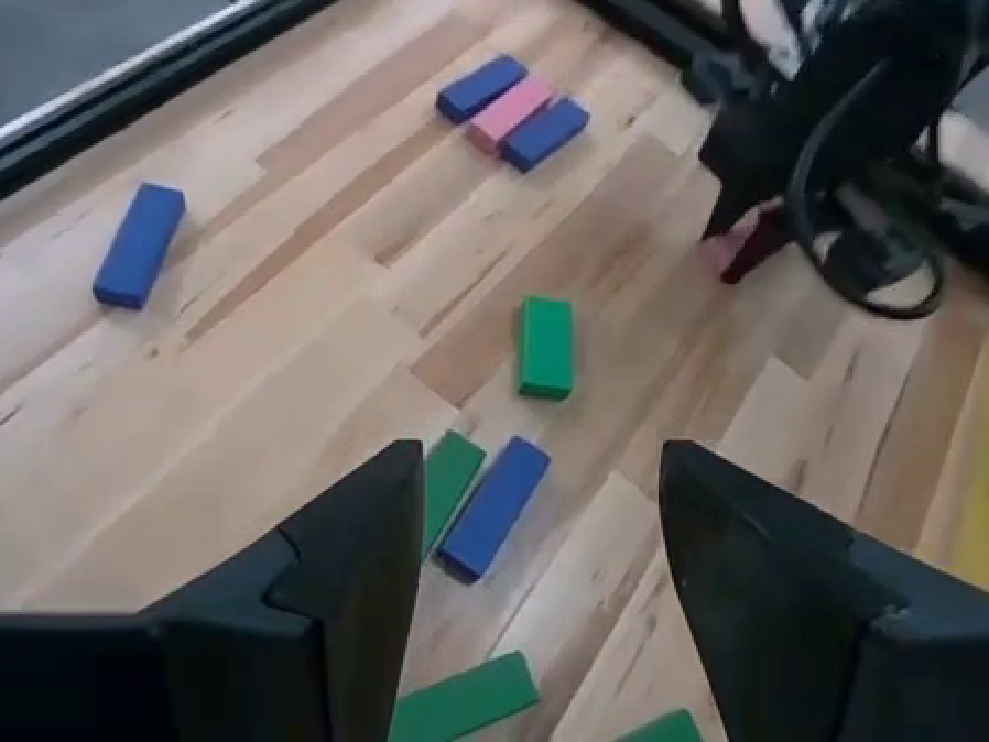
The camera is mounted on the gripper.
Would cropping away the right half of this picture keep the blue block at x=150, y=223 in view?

yes

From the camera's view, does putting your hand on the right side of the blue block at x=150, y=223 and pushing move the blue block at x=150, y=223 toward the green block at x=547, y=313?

no

